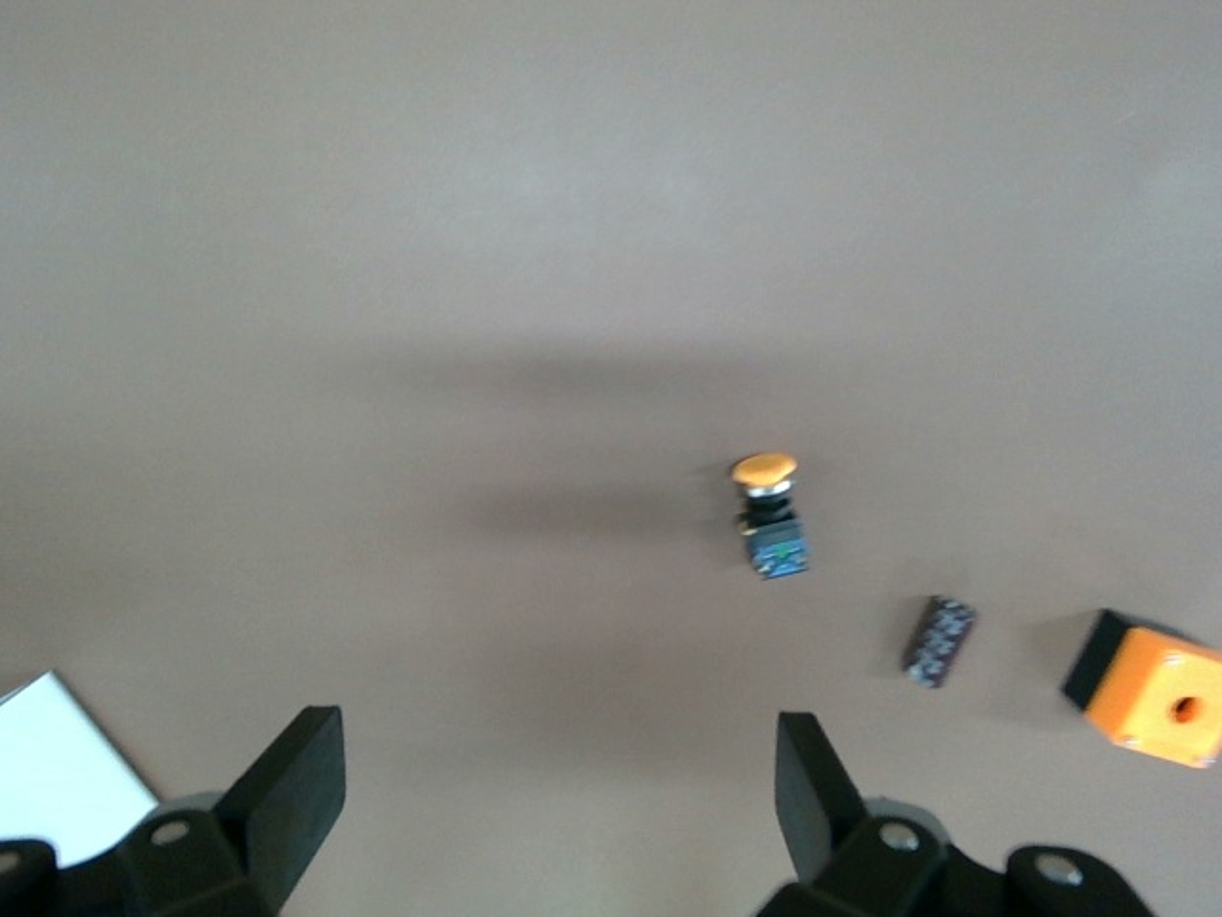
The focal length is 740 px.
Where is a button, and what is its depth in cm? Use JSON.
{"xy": [770, 511], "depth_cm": 49.3}
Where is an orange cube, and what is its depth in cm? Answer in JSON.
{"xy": [1144, 692], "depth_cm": 49.6}
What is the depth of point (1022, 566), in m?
0.537
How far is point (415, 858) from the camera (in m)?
0.586
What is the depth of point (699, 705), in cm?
55.8
